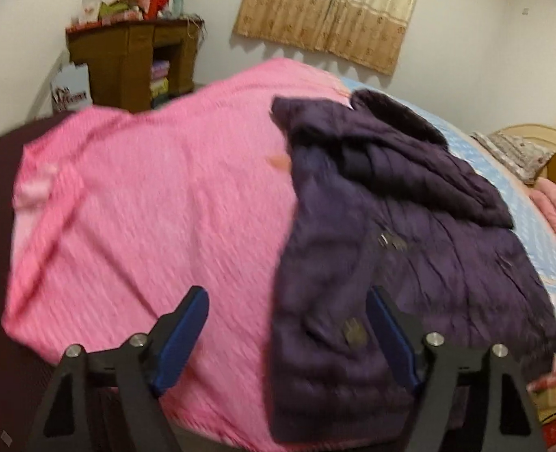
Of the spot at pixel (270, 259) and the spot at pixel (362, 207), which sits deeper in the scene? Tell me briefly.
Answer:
The spot at pixel (362, 207), I'd say.
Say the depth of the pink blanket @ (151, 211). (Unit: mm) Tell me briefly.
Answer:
The depth is 179mm.
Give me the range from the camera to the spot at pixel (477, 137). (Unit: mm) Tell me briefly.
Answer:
Roughly 1206mm from the viewpoint.
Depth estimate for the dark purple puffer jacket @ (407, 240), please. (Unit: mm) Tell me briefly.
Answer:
223mm from the camera.
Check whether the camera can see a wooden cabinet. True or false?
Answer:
true
